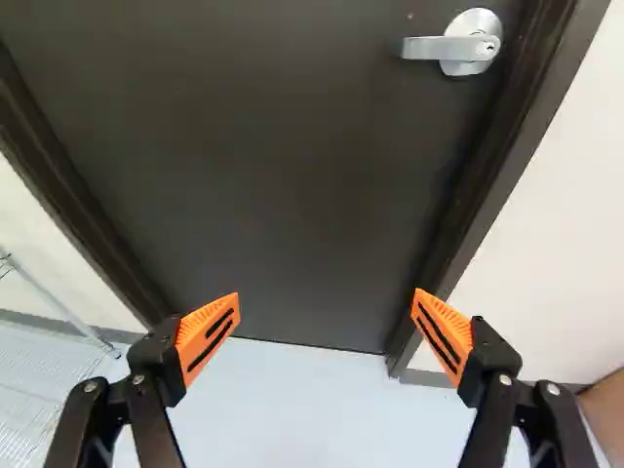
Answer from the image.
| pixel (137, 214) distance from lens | 651 mm |
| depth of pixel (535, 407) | 99 mm |
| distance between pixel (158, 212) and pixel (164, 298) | 465 mm |
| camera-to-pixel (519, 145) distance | 343 mm |
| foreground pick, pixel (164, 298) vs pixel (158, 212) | Pixel (158, 212) |
